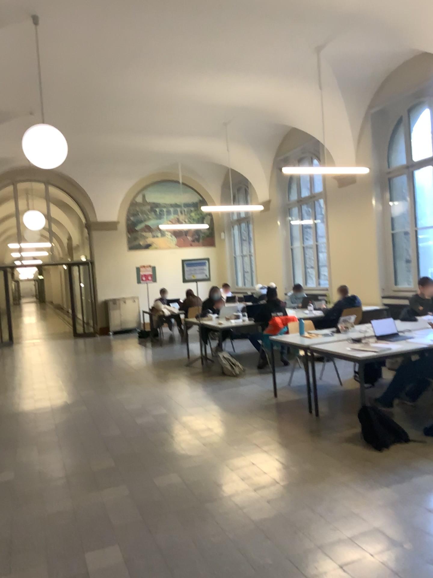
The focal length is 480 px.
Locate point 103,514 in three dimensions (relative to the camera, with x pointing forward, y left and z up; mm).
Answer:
(3111, 728, -1510)

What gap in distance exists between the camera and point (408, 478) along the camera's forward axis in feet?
10.9

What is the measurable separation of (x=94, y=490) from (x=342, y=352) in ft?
7.92

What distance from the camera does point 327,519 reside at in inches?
113

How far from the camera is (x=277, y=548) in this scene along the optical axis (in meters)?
2.62

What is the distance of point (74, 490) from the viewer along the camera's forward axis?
3.50 m

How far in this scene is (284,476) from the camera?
3.48 m

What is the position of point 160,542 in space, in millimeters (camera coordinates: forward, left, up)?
(2762, 320, -1497)

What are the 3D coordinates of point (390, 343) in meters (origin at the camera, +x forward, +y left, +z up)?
(4.52, -1.65, -0.57)

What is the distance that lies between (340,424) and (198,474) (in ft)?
5.12

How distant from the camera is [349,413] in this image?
478cm

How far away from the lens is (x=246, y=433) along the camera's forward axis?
4.37 m

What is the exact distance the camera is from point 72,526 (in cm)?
300

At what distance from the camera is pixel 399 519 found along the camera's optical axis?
9.23ft
